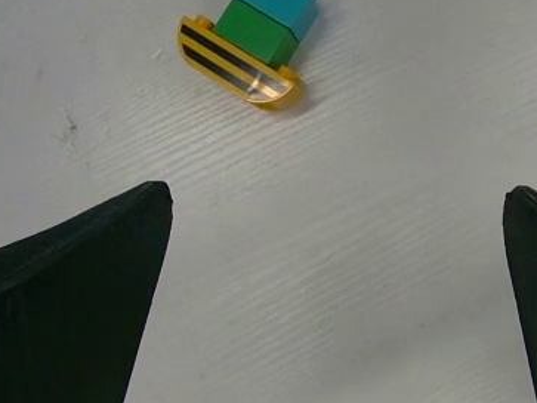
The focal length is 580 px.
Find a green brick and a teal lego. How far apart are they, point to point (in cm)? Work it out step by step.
Green brick: at (243, 25), depth: about 27.1 cm
Teal lego: at (286, 2), depth: about 27.1 cm
Offset in the image plane: about 2.3 cm
Depth offset = 27.1 - 27.1 = 0.0 cm
Distance = sqrt(offset in the image plane^2 + depth offset^2) = sqrt(2.3^2 + 0.0^2) = 2.3 cm
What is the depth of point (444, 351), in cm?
28.4
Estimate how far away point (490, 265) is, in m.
0.286
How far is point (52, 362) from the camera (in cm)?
9.3
